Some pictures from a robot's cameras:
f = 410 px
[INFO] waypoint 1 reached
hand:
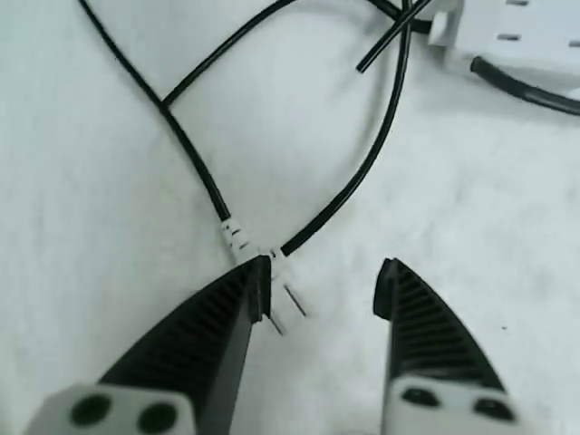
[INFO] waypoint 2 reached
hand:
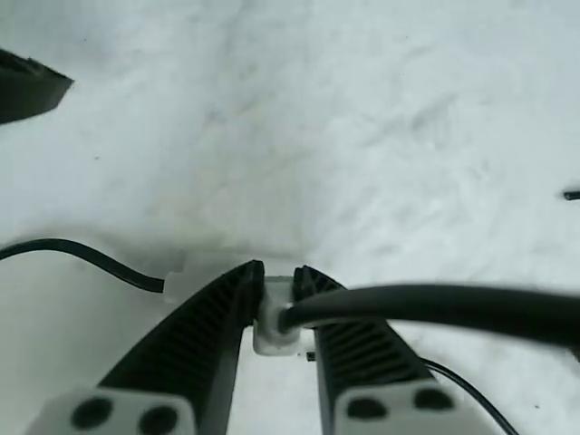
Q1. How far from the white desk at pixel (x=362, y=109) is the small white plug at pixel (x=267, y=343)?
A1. The estimated distance from the white desk at pixel (x=362, y=109) to the small white plug at pixel (x=267, y=343) is 0.128 metres.

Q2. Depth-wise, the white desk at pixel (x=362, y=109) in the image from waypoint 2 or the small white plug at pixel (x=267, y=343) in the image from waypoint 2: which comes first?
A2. The nearer to the camera, of the white desk at pixel (x=362, y=109) in the image from waypoint 2 and the small white plug at pixel (x=267, y=343) in the image from waypoint 2, is the small white plug.

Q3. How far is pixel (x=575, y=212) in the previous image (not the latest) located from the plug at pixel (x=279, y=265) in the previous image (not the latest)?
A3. The distance from pixel (x=575, y=212) in the previous image (not the latest) to the plug at pixel (x=279, y=265) in the previous image (not the latest) is 0.118 metres.

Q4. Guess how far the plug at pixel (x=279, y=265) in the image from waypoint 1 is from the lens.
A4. The z-distance from the camera to the plug at pixel (x=279, y=265) in the image from waypoint 1 is 0.187 metres.

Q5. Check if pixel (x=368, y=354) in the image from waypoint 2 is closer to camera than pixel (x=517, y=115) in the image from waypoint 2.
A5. yes

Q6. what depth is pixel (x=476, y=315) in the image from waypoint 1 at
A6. Along the camera's viewing axis, pixel (x=476, y=315) in the image from waypoint 1 is 0.164 metres out.

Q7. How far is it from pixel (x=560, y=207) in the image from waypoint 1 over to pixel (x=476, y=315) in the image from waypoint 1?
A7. Pixel (x=560, y=207) in the image from waypoint 1 and pixel (x=476, y=315) in the image from waypoint 1 are 0.052 metres apart.

